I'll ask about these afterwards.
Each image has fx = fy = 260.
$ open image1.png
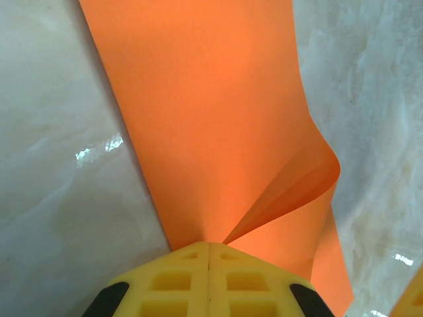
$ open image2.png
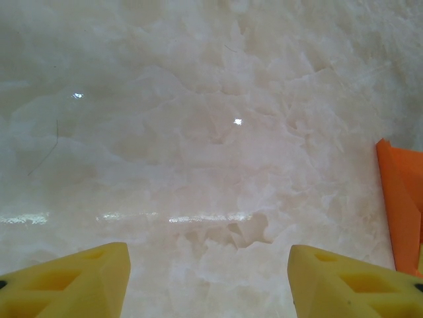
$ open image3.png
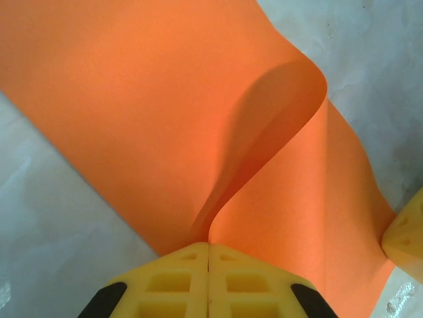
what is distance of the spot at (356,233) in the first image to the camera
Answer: Approx. 166mm.
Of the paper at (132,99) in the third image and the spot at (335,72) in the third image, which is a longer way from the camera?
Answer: The spot at (335,72) in the third image.
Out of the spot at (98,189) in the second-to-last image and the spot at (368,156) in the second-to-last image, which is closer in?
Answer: The spot at (98,189) in the second-to-last image.
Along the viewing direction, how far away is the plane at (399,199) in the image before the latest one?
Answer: Approx. 280mm.
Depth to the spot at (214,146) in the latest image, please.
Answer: Approx. 99mm.
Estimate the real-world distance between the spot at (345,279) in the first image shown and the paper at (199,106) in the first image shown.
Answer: Approx. 143mm.
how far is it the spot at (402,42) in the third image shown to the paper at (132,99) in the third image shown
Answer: Approx. 147mm.
